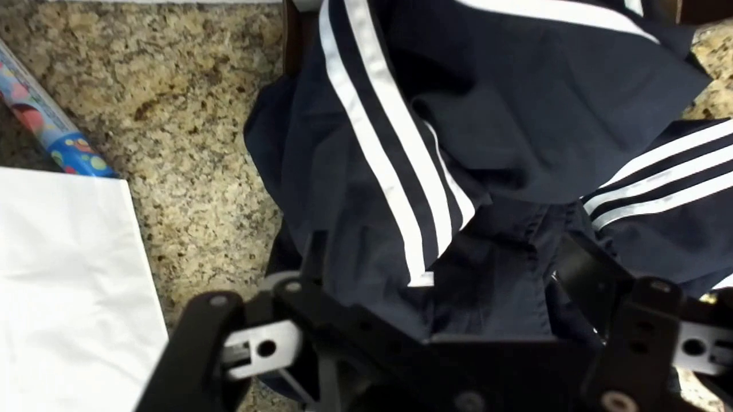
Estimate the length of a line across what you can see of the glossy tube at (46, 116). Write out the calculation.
Real size ≈ 3.4 cm
Edges: (30, 131), (58, 107)
Apparent size = √((58 - 30)² + (131 - 107)²) = 37 px
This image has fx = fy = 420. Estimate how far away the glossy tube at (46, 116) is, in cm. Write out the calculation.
Depth = focal length × real size / apparent size = 420 × 3.4 / 37 = 38.6 cm
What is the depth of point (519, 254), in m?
0.28
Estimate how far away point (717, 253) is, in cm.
32.2
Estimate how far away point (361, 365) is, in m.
0.08
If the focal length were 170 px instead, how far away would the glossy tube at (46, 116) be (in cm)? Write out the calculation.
Depth = focal length × real size / apparent size = 170 × 3.4 / 37 = 15.6 cm
